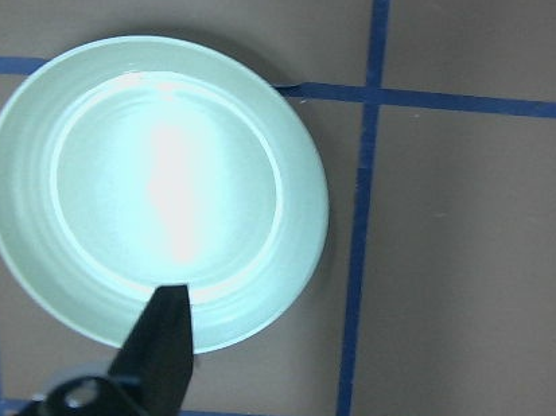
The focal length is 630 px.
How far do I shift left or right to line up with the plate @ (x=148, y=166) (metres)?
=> Probably 0.127 m left.
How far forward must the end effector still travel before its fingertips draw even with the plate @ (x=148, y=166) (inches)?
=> Roughly 8.4 in ahead of the tips.
